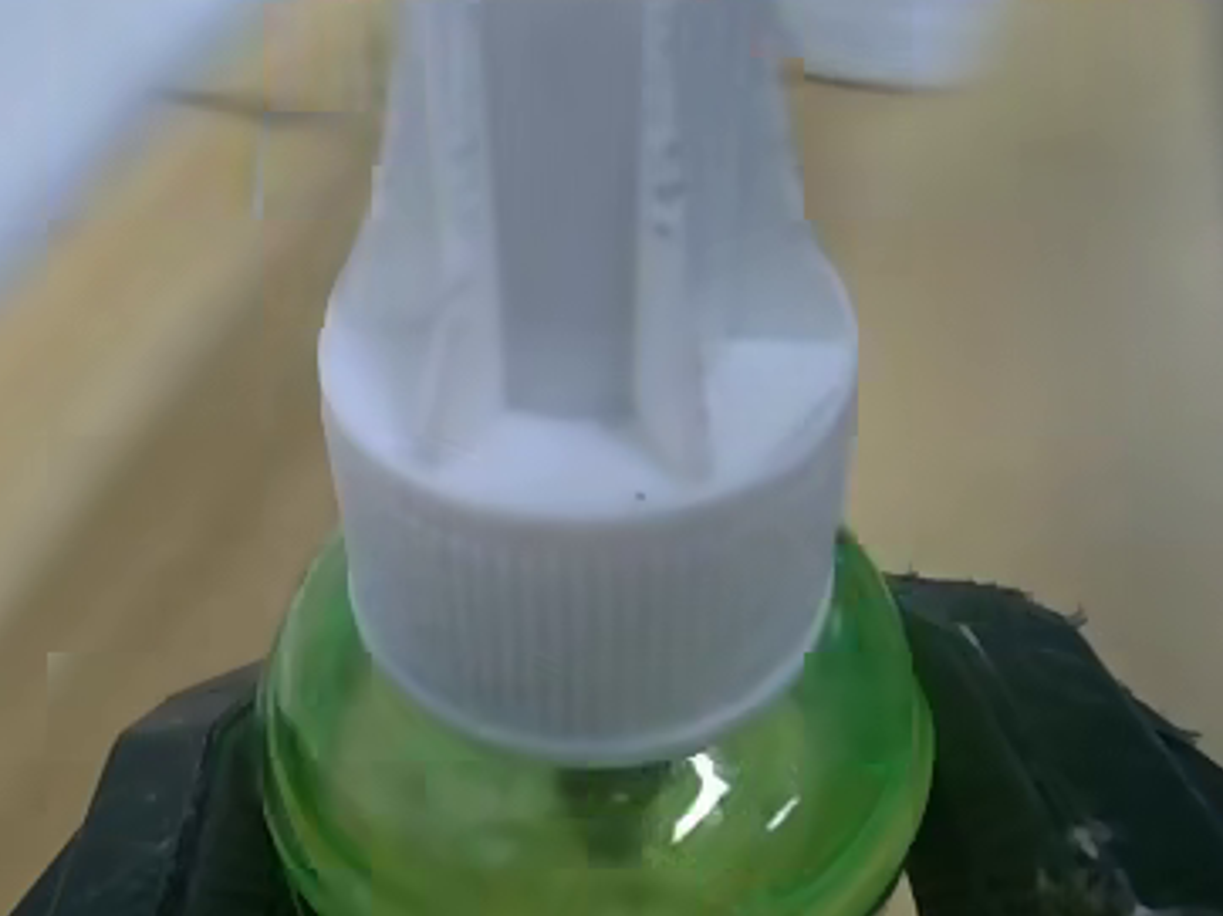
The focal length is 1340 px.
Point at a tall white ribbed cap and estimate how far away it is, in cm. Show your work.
Pixel: (589, 343)
Edges: (342, 275), (836, 275)
Apparent size = 836 - 342 = 494 px
Real size ≈ 2.4 cm
Distance = focal length · real size / apparent size = 1340 · 2.4 / 494 = 6.5 cm
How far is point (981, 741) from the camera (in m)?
0.07
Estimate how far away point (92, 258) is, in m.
0.36
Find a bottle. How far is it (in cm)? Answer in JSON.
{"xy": [596, 725], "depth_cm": 6.6}
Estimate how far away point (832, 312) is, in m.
0.07
